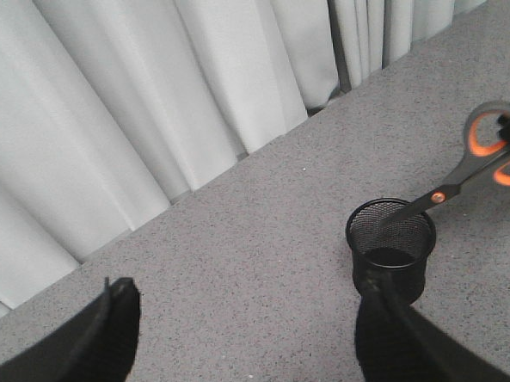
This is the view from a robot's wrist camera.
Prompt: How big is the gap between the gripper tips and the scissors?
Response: Measured from the fingertips, the scissors is 0.303 metres away.

